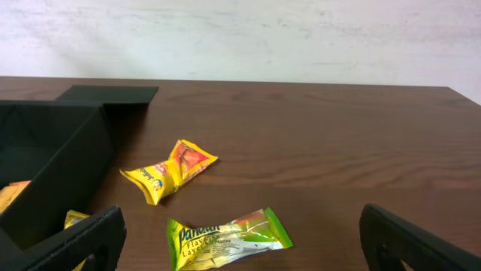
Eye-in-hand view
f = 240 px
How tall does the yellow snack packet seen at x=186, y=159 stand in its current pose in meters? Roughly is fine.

It's 0.04 meters tall.

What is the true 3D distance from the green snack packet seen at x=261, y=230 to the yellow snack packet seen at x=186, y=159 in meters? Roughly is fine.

About 0.14 meters apart.

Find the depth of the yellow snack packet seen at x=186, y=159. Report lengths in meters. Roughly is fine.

Roughly 0.33 meters.

